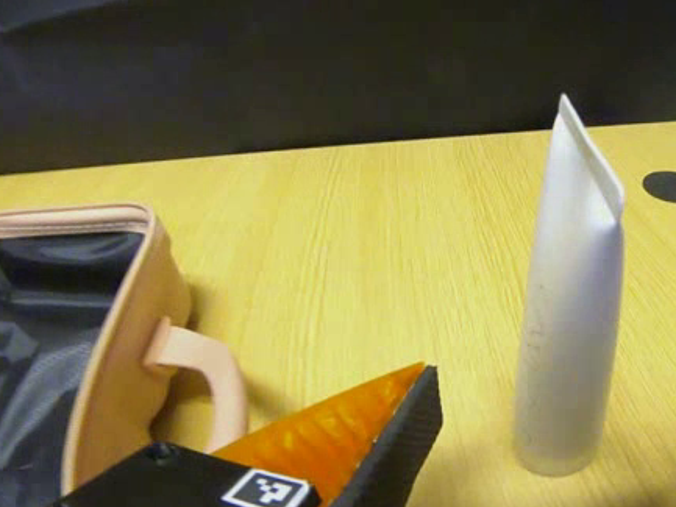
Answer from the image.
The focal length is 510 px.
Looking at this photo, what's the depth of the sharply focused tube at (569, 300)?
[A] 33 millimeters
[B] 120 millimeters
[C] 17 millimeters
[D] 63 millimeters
B
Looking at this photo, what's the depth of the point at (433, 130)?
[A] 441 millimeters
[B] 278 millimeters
A
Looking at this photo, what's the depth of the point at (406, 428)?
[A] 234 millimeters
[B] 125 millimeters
B
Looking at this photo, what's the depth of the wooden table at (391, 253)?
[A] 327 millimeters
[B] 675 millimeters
A
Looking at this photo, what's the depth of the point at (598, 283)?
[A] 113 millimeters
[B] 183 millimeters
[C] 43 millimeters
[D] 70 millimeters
A
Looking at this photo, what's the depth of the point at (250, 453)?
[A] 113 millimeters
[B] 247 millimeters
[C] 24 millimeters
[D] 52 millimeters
A
